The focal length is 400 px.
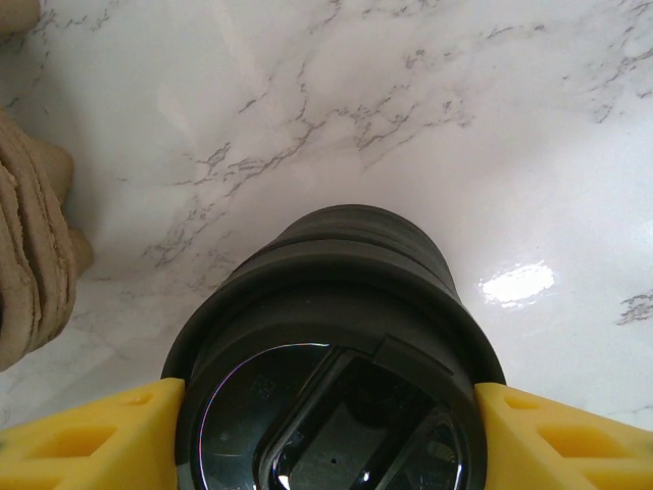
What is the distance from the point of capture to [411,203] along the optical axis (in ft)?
0.55

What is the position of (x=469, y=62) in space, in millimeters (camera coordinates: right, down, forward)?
(54, -69, 149)

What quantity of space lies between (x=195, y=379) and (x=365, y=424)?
3.6cm

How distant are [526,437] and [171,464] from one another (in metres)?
0.07

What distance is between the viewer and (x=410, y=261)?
0.10 meters

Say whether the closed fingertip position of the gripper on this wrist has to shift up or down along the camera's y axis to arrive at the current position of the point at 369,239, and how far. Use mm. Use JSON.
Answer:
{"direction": "up", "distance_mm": 38}

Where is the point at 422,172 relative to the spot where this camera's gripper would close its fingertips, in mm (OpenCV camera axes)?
(39, -67, 70)

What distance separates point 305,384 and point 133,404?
0.03 metres

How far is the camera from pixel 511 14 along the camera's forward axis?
0.14 meters

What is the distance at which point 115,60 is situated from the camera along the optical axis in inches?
6.74

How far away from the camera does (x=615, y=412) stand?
179 millimetres

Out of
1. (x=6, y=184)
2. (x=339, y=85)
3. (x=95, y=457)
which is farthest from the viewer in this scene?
(x=339, y=85)

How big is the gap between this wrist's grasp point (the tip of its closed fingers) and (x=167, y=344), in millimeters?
144

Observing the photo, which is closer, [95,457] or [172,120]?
[95,457]

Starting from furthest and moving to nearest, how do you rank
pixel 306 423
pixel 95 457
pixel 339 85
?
pixel 339 85 > pixel 306 423 > pixel 95 457

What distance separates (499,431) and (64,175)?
0.19 metres

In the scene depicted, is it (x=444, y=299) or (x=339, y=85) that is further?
(x=339, y=85)

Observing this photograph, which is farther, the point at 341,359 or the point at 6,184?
the point at 6,184

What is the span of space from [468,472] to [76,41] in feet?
0.70

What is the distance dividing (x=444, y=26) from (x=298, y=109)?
6.3cm

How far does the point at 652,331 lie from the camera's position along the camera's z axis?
0.17 m

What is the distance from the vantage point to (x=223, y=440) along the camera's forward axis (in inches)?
3.30

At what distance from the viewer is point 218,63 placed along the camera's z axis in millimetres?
164

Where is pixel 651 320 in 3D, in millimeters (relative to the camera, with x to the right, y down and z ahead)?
(135, 30, 165)

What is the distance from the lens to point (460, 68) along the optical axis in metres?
0.15

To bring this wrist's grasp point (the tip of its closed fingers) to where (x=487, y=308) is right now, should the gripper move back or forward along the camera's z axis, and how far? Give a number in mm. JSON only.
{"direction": "forward", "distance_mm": 82}

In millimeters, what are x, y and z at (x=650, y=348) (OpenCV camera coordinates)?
(137, 42, 168)
